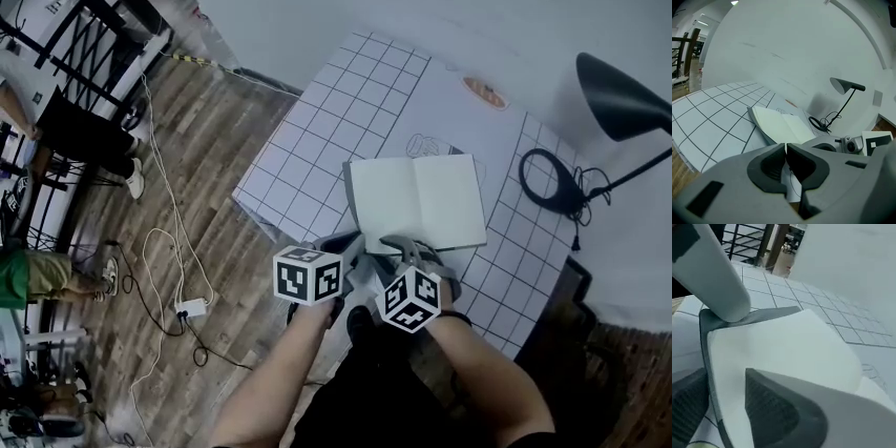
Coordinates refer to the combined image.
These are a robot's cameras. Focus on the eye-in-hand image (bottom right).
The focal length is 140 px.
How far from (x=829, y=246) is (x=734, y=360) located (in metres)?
1.00

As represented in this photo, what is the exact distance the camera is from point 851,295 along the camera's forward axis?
67.8 cm

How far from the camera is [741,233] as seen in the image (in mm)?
1891

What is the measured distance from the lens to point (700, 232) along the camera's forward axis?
50 mm

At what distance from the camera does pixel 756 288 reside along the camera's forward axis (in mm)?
307

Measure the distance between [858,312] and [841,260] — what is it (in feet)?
1.44

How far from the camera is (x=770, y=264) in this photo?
252.5 centimetres

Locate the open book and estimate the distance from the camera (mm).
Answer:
(785, 344), 203 mm

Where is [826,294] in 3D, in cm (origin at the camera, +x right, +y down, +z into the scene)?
(14.7, -13.2, 47.9)

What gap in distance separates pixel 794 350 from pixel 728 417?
0.12 m

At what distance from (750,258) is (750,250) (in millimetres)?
164

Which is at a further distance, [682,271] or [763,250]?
[763,250]

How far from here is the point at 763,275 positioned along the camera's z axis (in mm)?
387

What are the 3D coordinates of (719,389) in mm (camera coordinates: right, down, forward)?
(-57, 54, 124)

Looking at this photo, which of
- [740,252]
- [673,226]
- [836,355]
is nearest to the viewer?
[673,226]

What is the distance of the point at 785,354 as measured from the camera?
189 millimetres

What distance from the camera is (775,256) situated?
240.7 centimetres

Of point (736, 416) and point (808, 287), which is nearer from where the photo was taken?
point (736, 416)
